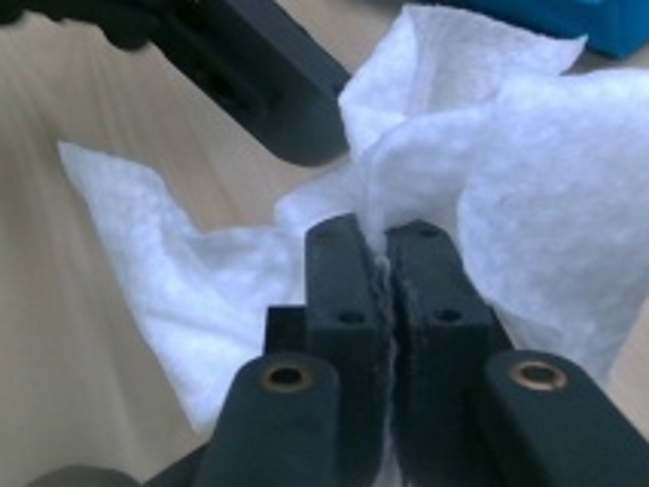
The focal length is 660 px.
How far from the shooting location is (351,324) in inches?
2.78

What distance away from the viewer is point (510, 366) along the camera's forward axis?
65 mm

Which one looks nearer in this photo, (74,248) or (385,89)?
(385,89)

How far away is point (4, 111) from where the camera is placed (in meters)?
0.25

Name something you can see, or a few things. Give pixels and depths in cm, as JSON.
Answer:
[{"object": "crumpled white wipe", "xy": [522, 171], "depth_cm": 7.6}]

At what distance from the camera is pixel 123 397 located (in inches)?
6.66

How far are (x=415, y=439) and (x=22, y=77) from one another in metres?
0.24

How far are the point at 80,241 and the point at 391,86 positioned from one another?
130 mm

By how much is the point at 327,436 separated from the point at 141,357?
130 millimetres

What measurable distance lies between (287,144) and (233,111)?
12mm

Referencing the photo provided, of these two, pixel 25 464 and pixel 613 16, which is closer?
pixel 25 464

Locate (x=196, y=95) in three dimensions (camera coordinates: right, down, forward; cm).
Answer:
(-4.6, -5.4, 23.9)

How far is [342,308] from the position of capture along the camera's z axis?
2.87 inches

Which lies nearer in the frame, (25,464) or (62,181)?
(25,464)

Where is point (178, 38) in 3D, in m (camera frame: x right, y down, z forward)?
(-0.026, -0.036, 0.116)

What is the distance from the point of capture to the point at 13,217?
0.702 feet

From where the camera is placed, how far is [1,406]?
0.17 metres

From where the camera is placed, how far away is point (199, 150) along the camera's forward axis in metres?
0.22
